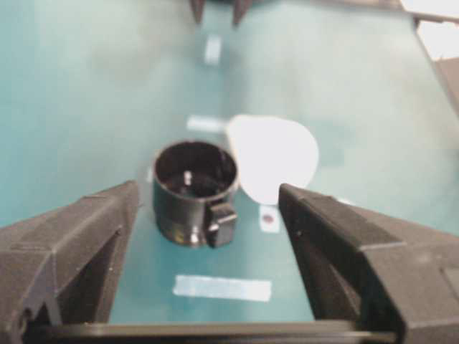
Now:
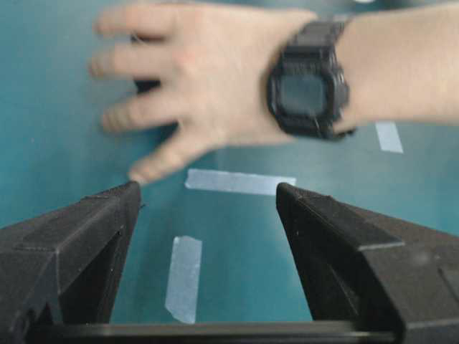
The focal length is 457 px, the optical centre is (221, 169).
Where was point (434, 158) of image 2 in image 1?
hidden
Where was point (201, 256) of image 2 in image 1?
out of view
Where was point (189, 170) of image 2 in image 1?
[177, 277]
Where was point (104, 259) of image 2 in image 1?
on the gripper
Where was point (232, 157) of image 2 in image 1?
[215, 262]
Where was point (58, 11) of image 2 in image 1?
[61, 117]
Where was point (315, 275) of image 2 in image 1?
on the gripper
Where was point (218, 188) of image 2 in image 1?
[202, 293]
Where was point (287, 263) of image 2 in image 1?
out of view
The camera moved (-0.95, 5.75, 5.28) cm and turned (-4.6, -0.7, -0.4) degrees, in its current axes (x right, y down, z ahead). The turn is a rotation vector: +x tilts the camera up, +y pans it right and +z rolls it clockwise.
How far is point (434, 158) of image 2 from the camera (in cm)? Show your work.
Same point in image 1: hidden, so can't triangulate
Depth by eye ≈ 36.8 cm
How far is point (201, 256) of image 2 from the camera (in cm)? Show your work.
Same point in image 1: out of view, so can't triangulate
Depth by eye ≈ 28.6 cm
